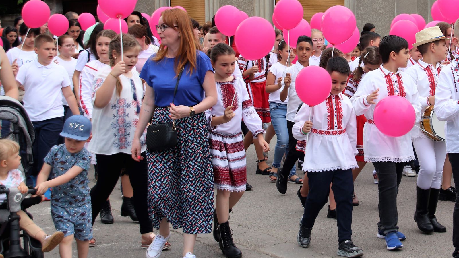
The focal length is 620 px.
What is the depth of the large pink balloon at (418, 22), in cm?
950.0
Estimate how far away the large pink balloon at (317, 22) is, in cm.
1047.7
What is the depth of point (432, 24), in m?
8.28
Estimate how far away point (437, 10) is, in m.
9.43
